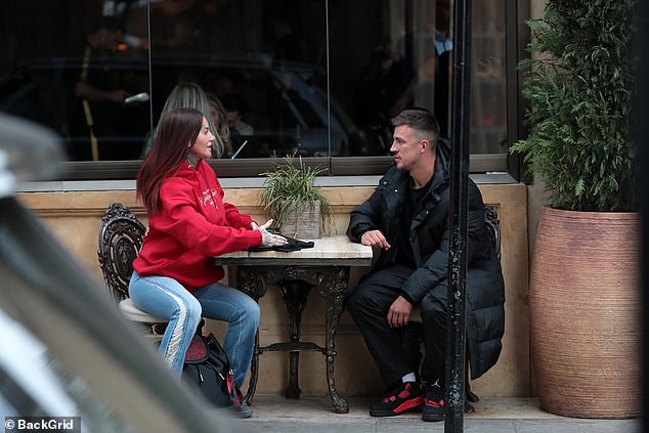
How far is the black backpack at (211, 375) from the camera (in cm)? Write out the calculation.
Opposite edges: (211, 333), (216, 407)
True span ≈ 35.2 cm
Span in the image = √((216 - 211)² + (407 - 333)²) = 74 px
Focal length ≈ 2140 px
Depth = focal length × true span / span in the image = 2140 × 35.2 / 74 = 1017.9 cm
